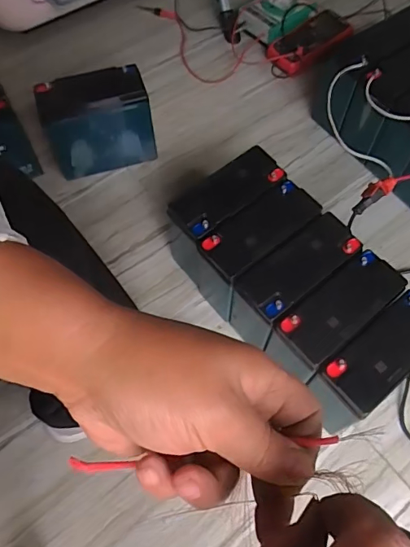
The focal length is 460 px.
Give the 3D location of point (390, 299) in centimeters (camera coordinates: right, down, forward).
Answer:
(23.9, 3.4, 58.6)

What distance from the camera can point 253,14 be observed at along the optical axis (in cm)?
104.2

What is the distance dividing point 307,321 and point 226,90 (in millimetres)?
633

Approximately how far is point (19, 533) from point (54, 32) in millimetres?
1002

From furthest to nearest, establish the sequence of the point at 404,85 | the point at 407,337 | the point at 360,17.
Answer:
the point at 360,17 > the point at 404,85 > the point at 407,337

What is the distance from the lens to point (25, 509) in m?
0.638

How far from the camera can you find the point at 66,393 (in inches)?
8.25

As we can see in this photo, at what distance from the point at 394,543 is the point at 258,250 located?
48.3 cm

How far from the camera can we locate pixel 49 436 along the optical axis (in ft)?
2.223

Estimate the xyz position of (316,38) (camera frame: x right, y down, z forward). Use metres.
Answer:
(0.252, -0.530, 1.016)

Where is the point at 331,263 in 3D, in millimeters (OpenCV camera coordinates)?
(172, -14, 619)

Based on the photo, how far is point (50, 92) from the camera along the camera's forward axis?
2.476ft

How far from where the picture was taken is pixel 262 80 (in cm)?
101.0

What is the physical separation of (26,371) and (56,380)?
0.017 m

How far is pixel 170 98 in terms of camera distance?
3.224ft

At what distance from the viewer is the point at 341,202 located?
34.32 inches

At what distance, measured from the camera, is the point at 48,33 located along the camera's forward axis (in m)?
1.052

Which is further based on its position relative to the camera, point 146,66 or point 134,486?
point 146,66

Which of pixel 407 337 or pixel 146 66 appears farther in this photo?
pixel 146 66

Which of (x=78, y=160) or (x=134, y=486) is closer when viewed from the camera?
(x=134, y=486)

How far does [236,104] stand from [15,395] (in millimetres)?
703

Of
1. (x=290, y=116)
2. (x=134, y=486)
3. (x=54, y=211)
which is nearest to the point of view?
(x=54, y=211)

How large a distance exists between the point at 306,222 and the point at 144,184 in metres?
0.364
